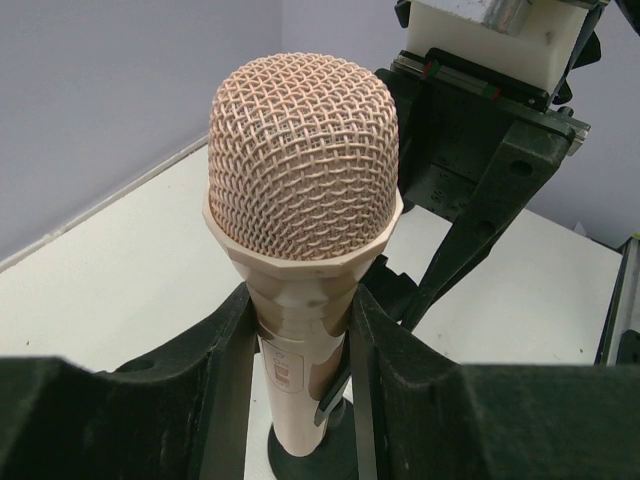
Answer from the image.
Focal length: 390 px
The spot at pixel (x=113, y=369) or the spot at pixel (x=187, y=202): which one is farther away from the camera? the spot at pixel (x=187, y=202)
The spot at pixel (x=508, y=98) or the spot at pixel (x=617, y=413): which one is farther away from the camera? the spot at pixel (x=508, y=98)
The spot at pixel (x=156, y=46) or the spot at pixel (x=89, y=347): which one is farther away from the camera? the spot at pixel (x=156, y=46)
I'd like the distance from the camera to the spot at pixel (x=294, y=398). 16.9 centimetres
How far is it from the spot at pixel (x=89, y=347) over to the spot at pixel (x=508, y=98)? 50.9 centimetres
